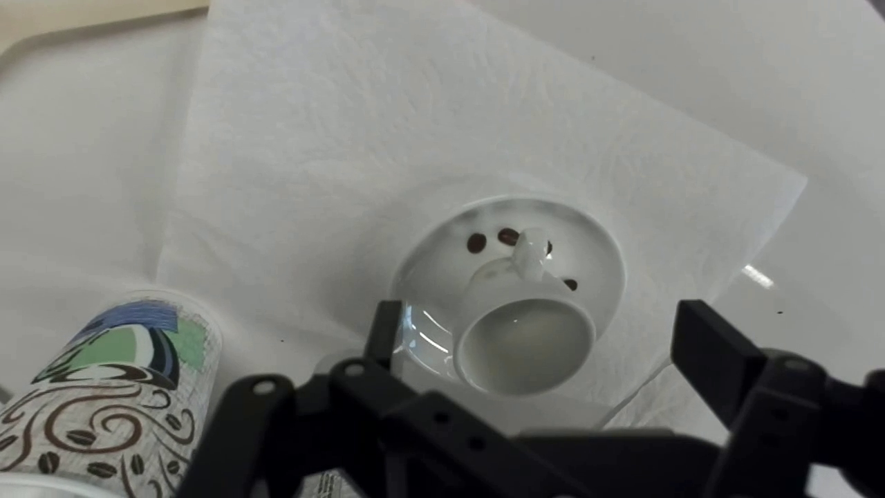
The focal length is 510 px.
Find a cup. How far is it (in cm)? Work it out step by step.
Pixel: (523, 334)
Edges: (481, 266), (548, 390)
Span in the image = sqrt((548 - 481)^2 + (390 - 266)^2) = 141 px
Physical span ≈ 6.8 cm
Distance from the camera = focal length * physical span / span in the image = 510 * 6.8 / 141 = 24.6 cm
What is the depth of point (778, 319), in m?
0.31
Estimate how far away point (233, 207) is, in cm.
23.3
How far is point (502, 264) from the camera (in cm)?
24.6
